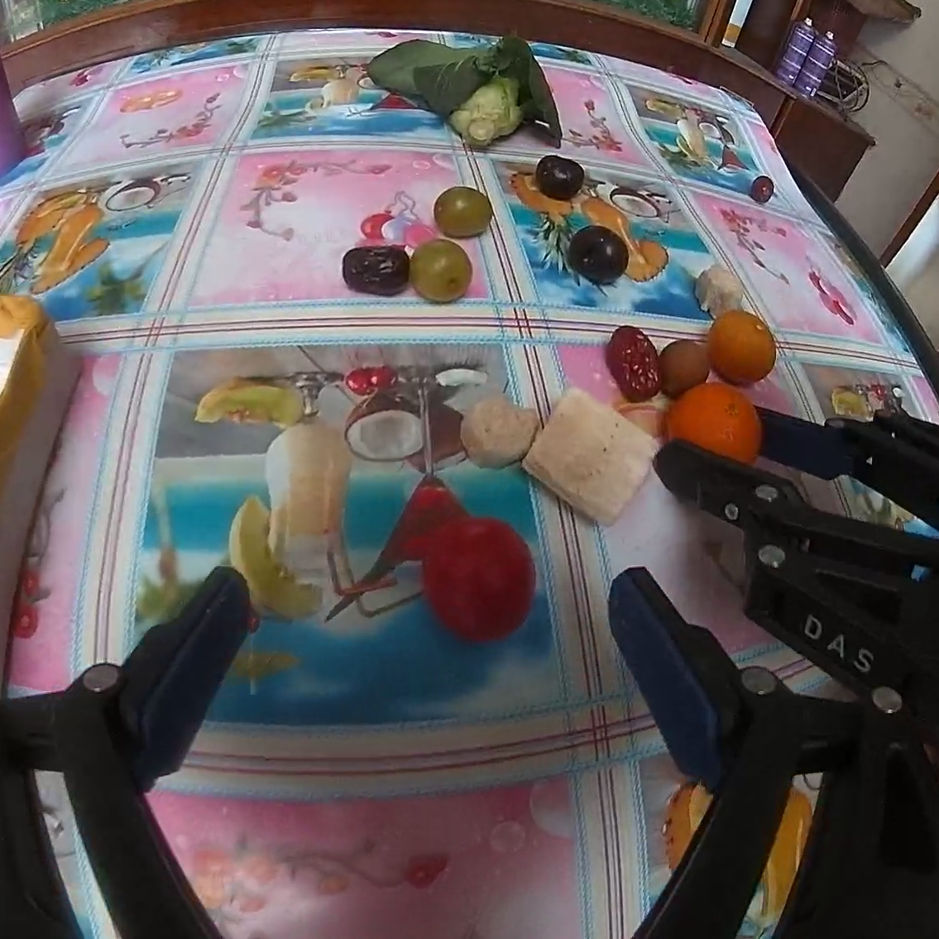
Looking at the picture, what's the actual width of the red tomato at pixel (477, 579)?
about 2.9 centimetres

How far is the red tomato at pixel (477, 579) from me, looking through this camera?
about 11.9 centimetres

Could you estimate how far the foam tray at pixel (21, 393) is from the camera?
about 12.0 centimetres

